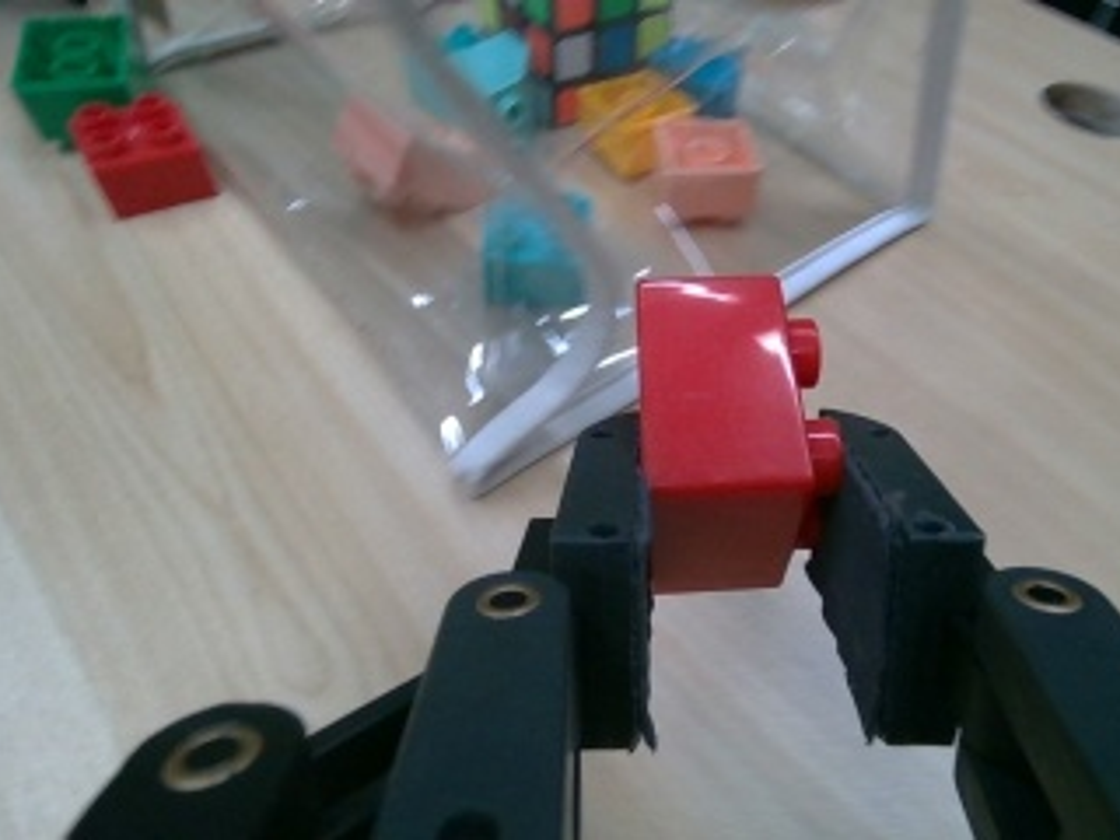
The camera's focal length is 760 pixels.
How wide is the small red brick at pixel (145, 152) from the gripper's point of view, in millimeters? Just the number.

31

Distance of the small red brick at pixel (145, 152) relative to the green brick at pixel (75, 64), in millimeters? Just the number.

56

